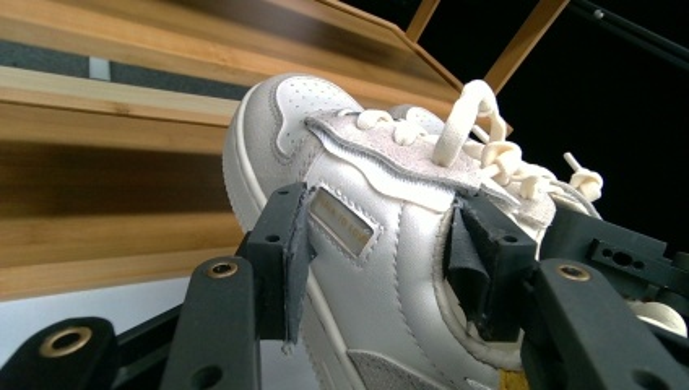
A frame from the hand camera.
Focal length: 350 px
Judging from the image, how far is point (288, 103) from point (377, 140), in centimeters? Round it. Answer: 5
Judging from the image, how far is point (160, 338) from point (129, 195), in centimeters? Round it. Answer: 30
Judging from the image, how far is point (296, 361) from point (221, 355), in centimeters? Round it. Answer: 26
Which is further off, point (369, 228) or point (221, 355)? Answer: point (369, 228)
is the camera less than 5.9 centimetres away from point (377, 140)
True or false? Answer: False
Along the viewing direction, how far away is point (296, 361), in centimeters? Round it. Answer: 28
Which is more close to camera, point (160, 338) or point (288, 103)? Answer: point (160, 338)
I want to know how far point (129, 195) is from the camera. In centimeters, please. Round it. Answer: 32
